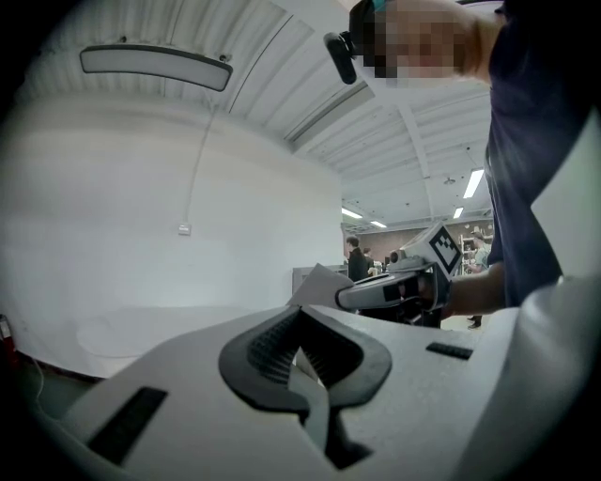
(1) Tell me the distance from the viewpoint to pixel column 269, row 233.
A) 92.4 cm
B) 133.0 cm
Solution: B) 133.0 cm
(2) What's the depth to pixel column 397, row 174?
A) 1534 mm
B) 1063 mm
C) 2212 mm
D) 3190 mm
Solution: C) 2212 mm
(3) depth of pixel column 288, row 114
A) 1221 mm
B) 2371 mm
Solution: A) 1221 mm
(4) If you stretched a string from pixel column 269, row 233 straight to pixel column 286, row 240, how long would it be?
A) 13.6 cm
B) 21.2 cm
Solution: B) 21.2 cm
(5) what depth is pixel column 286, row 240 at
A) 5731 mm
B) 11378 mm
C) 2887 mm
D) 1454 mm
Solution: D) 1454 mm
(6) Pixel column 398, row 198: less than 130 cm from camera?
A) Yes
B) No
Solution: B) No
